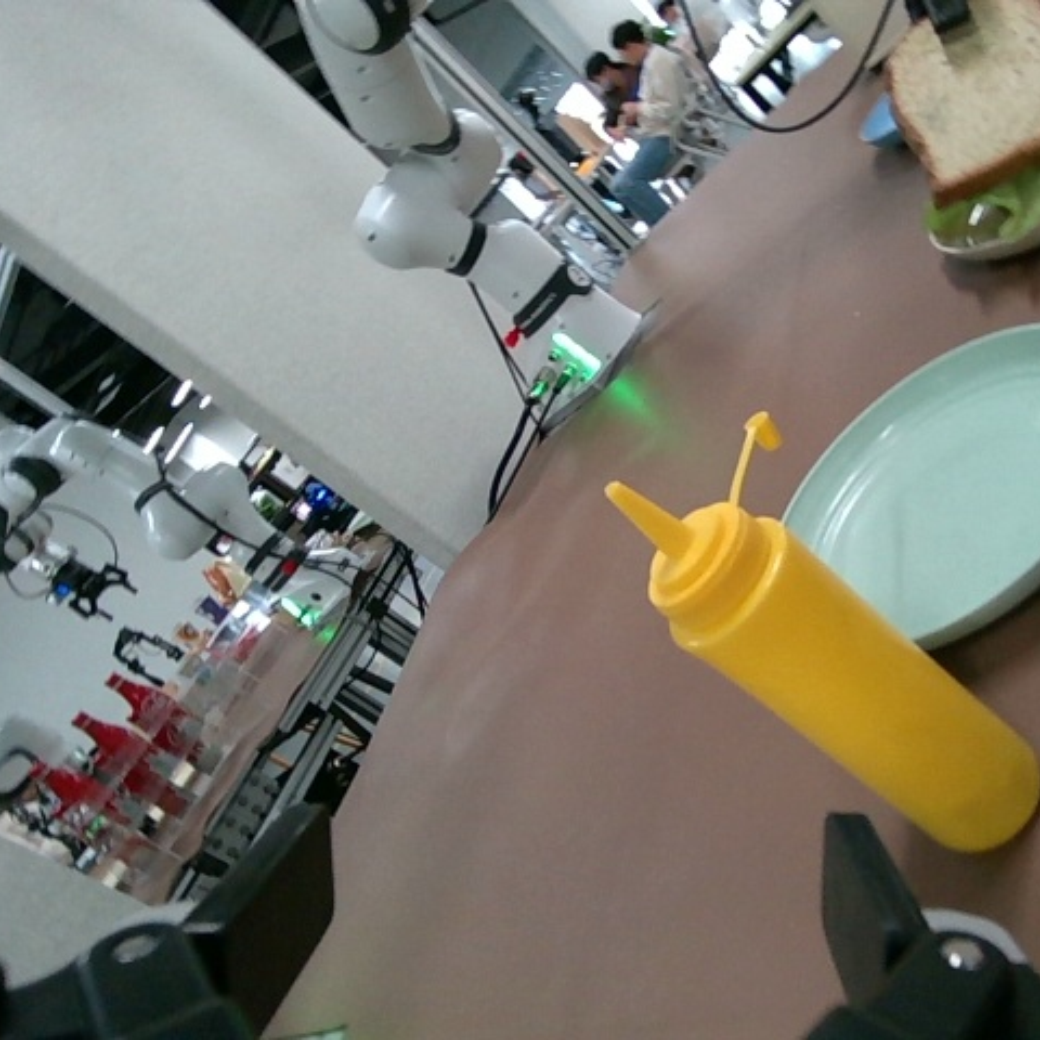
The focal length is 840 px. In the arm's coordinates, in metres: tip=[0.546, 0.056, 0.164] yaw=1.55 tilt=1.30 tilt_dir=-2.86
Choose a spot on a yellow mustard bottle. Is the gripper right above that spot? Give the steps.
Yellow mustard bottle: pixel (752, 605)
Spot straight below the gripper: below the picture
Error right in the picture ≈ 0.027 m
Error up in the picture ≈ 0.077 m
Picture right, in the arm's axes = (cos(yaw), sin(yaw)) = (cos(1.55), sin(1.55)) = (0.021, 1.000)
Picture up, in the arm's axes = (-sin(yaw), cos(yaw)) = (-1.000, 0.021)
Move = error right × picture right + error up × picture up = 0.027 × (0.021, 1.000) + 0.077 × (-1.000, 0.021) = (-0.076, 0.029) m
New position = tip + move = (0.546, 0.056) + (-0.076, 0.029) = (0.470, 0.085) m
Distance to move = √((-0.076)² + 0.029²) = 0.081 m
Lined up (within 0.02 m)? 0.081 ≥ 0.02, so no
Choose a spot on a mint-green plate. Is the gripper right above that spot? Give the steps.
Mint-green plate: pixel (969, 482)
Spot straight below the gripper: below the picture
Error right in the picture ≈ 0.080 m
Error up in the picture ≈ 0.251 m
Picture right, in the arm's axes = (cos(yaw), sin(yaw)) = (cos(1.55), sin(1.55)) = (0.021, 1.000)
Picture up, in the arm's axes = (-sin(yaw), cos(yaw)) = (-1.000, 0.021)
Move = error right × picture right + error up × picture up = 0.080 × (0.021, 1.000) + 0.251 × (-1.000, 0.021) = (-0.249, 0.085) m
New position = tip + move = (0.546, 0.056) + (-0.249, 0.085) = (0.297, 0.141) m
Distance to move = √((-0.249)² + 0.085²) = 0.263 m
Lined up (within 0.02 m)? 0.263 ≥ 0.02, so no
